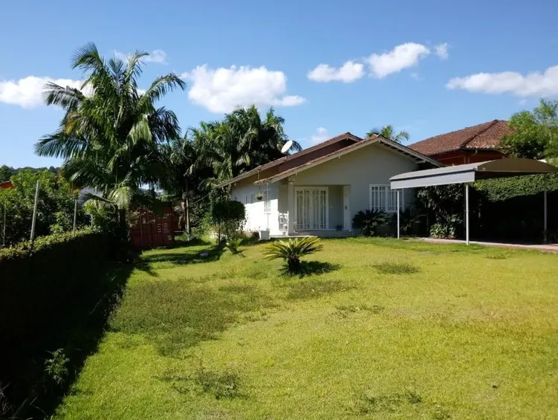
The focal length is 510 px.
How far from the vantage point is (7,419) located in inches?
175

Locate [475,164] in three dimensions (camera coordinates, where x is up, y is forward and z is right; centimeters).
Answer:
(147, 1692, 642)

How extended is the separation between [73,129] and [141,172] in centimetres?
318

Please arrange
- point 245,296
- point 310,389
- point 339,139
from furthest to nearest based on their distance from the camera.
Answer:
point 339,139
point 245,296
point 310,389

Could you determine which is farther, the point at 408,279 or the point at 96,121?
the point at 96,121

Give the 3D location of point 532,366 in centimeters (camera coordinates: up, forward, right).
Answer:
(-172, 567, 279)

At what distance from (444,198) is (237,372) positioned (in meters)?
16.6

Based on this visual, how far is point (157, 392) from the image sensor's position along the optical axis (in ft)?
17.5

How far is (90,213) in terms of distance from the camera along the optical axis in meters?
17.9

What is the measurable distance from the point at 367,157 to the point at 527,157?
466 inches

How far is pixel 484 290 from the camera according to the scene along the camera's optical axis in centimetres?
971

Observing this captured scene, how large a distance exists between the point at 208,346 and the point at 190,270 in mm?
9078

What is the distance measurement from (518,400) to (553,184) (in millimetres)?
14576

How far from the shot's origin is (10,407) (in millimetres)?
4657

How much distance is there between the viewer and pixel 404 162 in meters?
23.7

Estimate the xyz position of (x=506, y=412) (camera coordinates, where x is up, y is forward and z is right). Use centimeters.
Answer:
(-181, 460, 203)

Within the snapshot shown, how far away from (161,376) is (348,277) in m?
6.68

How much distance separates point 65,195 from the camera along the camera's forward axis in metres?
16.8

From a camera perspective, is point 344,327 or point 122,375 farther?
point 344,327

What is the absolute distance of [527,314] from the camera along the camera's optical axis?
25.6 ft

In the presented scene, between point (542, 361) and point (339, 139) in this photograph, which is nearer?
point (542, 361)

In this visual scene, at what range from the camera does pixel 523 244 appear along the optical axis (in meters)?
16.6

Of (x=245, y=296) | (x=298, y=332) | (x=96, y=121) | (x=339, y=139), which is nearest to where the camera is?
(x=298, y=332)
